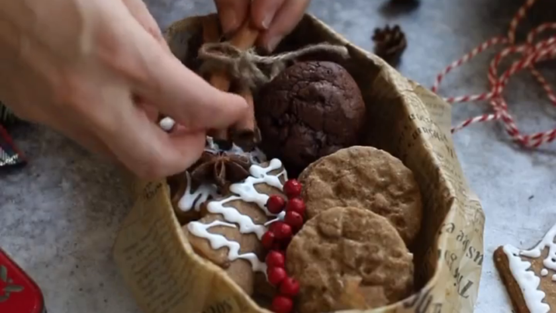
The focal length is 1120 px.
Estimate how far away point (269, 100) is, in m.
0.621
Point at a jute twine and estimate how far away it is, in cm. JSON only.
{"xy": [255, 62], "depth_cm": 62.1}
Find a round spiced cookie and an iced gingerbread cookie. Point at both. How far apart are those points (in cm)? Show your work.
Round spiced cookie: at (365, 186), depth ≈ 58.9 cm
Iced gingerbread cookie: at (239, 223), depth ≈ 57.6 cm
Difference in the image plane ≈ 6.9 cm
Depth difference = 58.9 - 57.6 = 1.3 cm
Total distance = sqrt(difference in the image plane^2 + depth difference^2) = sqrt(6.9^2 + 1.3^2) = 7.0 cm
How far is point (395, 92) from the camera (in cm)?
63.0
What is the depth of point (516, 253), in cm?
66.9
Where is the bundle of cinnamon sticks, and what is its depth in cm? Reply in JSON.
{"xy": [224, 83], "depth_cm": 61.8}
